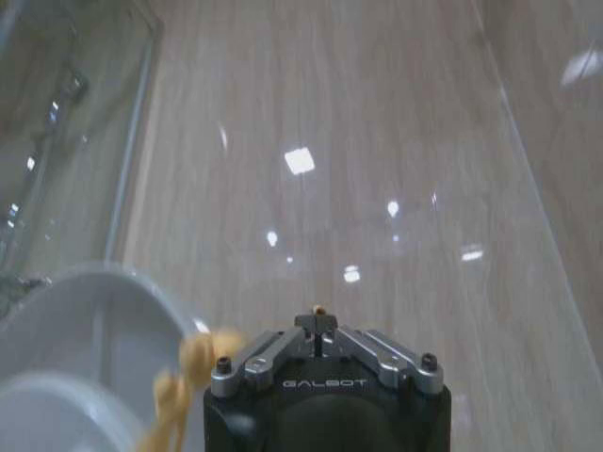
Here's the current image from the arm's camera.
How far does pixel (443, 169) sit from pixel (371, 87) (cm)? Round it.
They're about 27 centimetres apart.
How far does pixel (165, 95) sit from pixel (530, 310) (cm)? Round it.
They're about 119 centimetres apart.
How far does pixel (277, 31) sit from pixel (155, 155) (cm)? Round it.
They're about 52 centimetres apart.
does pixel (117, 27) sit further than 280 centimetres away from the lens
No.
